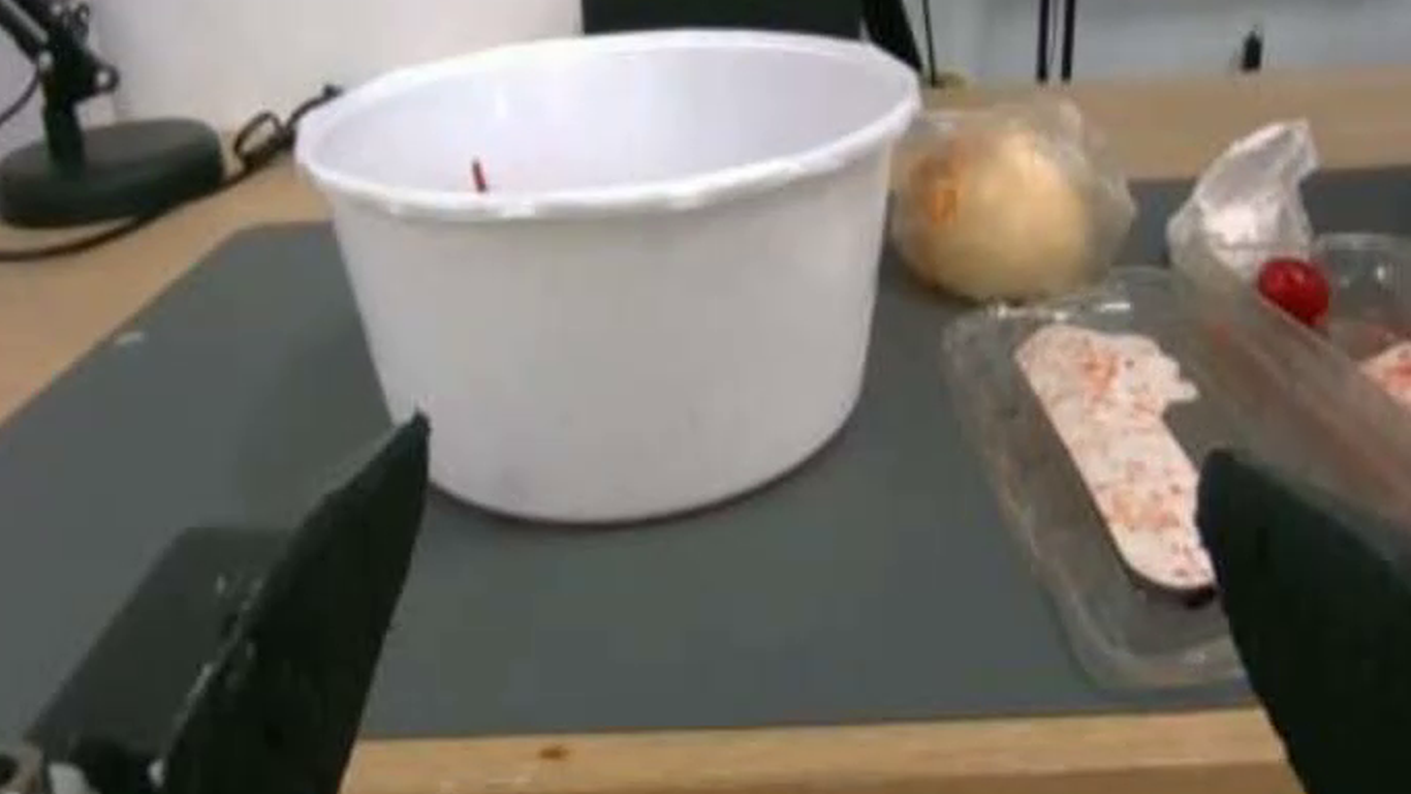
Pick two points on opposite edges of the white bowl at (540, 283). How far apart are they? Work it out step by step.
True span ~ 18.3 cm
Edge pixels: (356, 300), (879, 254)
Span in the image = sqrt((879 - 356)**2 + (300 - 254)**2) = 525 px
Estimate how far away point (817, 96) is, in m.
0.44
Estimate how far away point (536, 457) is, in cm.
33.4
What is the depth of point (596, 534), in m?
0.35
